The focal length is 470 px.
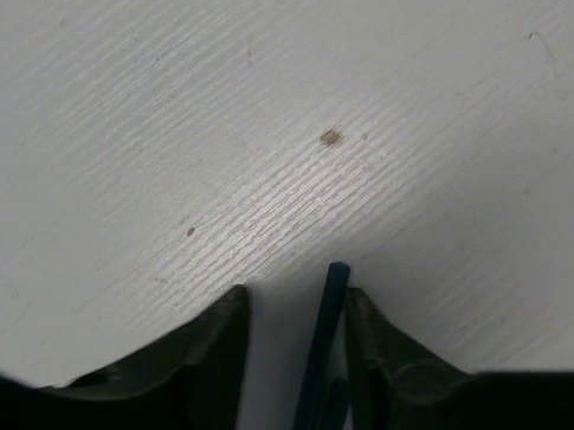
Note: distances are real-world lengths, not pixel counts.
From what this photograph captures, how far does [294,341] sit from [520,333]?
0.238ft

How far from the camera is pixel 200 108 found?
157 mm

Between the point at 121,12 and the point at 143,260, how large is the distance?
8.3 centimetres

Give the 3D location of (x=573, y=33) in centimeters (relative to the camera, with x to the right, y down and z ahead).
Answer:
(9.2, -5.8, 14.6)

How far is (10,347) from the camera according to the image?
0.16 m

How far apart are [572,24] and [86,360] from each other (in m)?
0.19

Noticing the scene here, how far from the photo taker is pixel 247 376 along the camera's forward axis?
150 millimetres

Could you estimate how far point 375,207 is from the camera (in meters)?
0.15

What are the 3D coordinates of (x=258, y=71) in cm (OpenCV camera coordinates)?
(-0.9, -4.7, 15.6)

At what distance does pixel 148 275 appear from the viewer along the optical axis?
0.511ft

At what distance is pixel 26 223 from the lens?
0.16m

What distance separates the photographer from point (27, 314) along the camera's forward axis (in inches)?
6.27

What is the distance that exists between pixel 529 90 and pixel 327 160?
68 mm

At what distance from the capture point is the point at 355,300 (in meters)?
0.13

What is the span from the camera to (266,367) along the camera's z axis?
150mm

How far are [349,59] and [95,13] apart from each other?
0.286 feet

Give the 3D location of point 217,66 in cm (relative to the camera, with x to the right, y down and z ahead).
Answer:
(-2.3, -4.9, 15.8)

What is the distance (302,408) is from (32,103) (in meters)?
0.14
